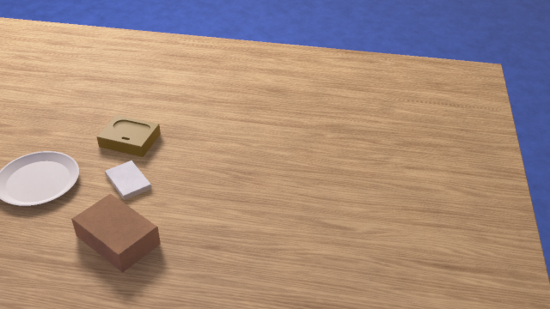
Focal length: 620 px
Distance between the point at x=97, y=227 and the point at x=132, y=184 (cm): 12.7
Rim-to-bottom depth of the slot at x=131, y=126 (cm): 0.3
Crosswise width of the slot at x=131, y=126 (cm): 3.1
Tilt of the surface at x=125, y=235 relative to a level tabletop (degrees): 0
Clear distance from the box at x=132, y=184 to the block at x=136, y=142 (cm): 2.3
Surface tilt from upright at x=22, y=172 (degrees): 89
